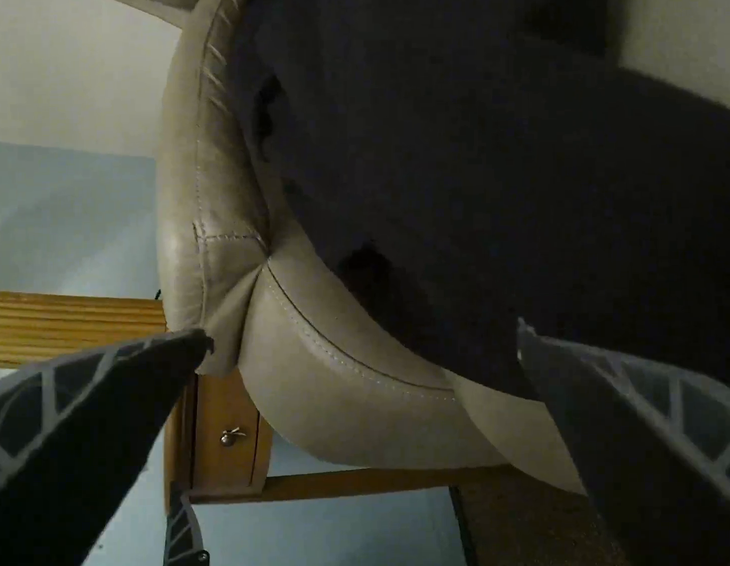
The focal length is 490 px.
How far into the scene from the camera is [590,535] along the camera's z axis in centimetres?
77.2

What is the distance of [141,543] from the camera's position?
0.933 metres

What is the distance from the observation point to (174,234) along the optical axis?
31.3cm

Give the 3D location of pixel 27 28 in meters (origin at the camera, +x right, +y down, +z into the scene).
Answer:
(-0.886, -0.642, 1.086)

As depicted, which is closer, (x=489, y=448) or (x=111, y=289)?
(x=489, y=448)

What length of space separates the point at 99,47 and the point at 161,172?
1109 millimetres

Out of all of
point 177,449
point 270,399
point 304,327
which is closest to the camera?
point 304,327

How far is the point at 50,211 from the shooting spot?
50.72 inches

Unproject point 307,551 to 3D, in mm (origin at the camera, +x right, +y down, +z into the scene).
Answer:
(-117, 557, 1023)

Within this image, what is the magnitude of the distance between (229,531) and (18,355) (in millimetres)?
554

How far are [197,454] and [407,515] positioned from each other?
2.207ft

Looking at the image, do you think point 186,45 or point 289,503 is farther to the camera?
point 289,503

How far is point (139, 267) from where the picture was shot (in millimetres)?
1282

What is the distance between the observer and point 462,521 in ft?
3.721

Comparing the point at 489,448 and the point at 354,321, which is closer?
the point at 354,321

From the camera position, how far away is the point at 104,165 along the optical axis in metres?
1.440

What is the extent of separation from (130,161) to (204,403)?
1.168 meters

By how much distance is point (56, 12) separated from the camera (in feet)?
3.506

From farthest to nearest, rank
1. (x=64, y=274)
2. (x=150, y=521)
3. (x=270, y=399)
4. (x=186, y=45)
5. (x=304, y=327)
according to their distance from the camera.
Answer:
(x=64, y=274), (x=150, y=521), (x=186, y=45), (x=270, y=399), (x=304, y=327)

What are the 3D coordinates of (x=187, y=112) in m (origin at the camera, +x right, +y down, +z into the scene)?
(-0.138, -0.129, 0.358)

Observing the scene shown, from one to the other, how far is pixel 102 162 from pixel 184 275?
1.381 m

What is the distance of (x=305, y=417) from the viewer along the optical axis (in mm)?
341

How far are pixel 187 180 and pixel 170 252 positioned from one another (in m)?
0.051
